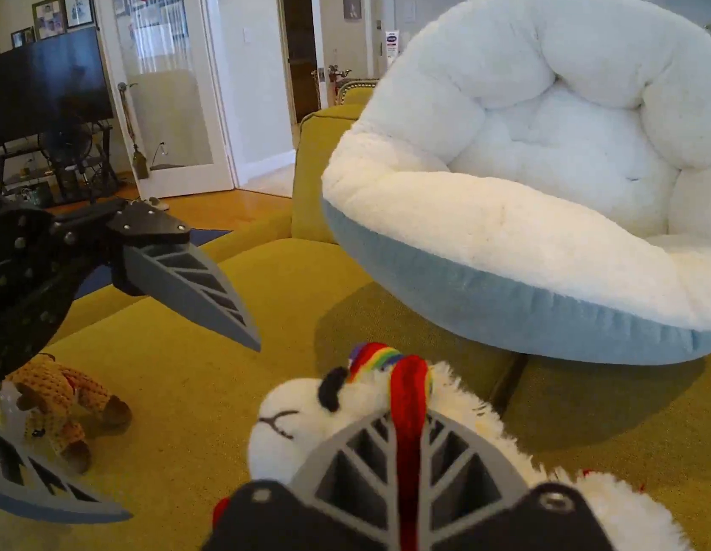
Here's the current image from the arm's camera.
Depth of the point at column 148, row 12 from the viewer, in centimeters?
297.8 centimeters

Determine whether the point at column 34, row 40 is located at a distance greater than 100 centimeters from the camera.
yes

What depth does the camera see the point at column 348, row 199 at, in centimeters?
41.5 centimeters

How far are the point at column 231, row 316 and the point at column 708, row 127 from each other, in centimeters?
48.1 centimeters

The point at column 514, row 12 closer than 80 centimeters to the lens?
yes

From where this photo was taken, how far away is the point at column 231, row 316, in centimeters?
17.9 centimeters

